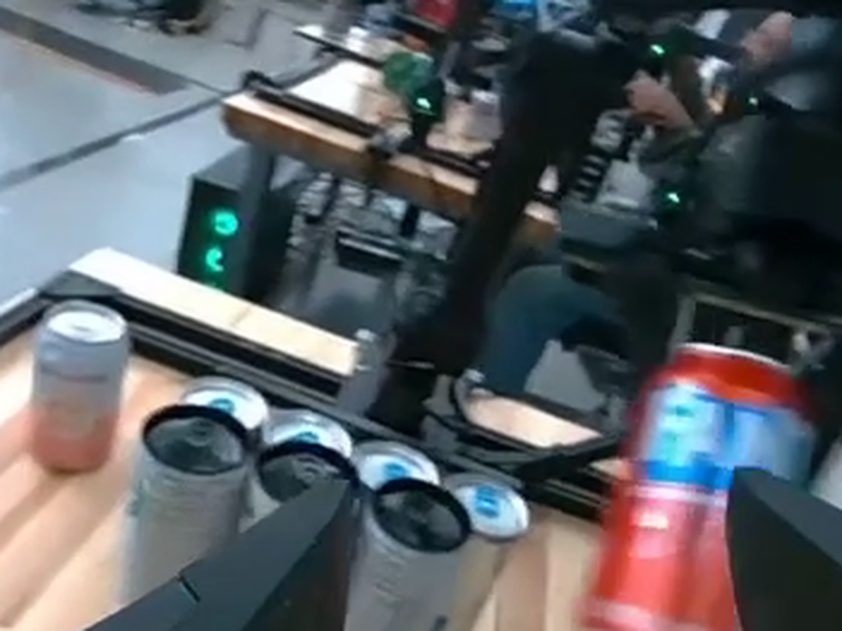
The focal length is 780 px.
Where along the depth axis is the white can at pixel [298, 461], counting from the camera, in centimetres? In camera coordinates, the white can at pixel [298, 461] has a depth of 39.6 cm.
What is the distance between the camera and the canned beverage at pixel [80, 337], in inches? Relative to the camera, the canned beverage at pixel [80, 337] sits at a depth of 22.0 in.
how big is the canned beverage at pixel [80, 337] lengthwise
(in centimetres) Judging from the image, the canned beverage at pixel [80, 337] is about 13.4 cm long.
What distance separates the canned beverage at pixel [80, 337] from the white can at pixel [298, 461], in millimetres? The distance separating the canned beverage at pixel [80, 337] and the white can at pixel [298, 461] is roughly 259 mm.
